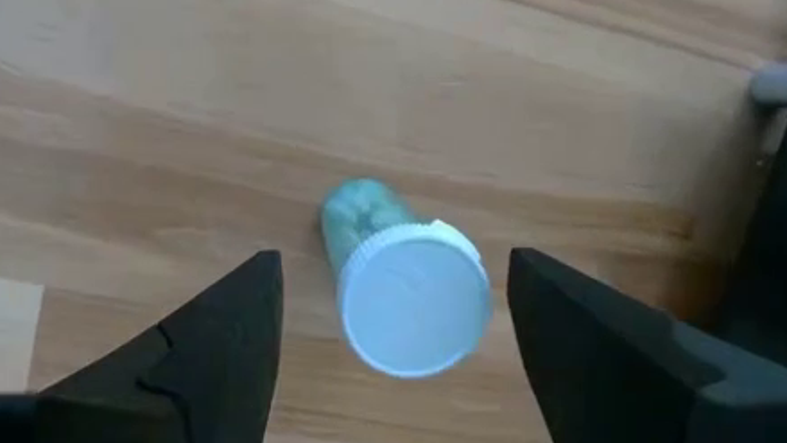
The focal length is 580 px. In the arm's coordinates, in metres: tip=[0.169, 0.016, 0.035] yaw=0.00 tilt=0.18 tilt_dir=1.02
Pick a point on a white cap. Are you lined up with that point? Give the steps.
White cap: pixel (411, 298)
Spot straight below the gripper: (407, 272)
Offset right in the image ≈ -0.001 m
Offset up in the image ≈ 0.000 m
Image right, in the arm's axes = (cos(yaw), sin(yaw)) = (cos(0.00), sin(0.00)) = (1.000, 0.000)
Image up, in the arm's axes = (-sin(yaw), cos(yaw)) = (0.000, 1.000)
Move = offset right × image right + offset up × image up = -0.001 × (1.000, 0.000) + 0.000 × (0.000, 1.000) = (-0.001, 0.000) m
New position = tip + move = (0.169, 0.016) + (-0.001, 0.000) = (0.168, 0.016) m
Length of the move = √((-0.001)² + 0.000²) = 0.001 m
Lined up (within 0.02 m)? 0.001 < 0.02, so yes
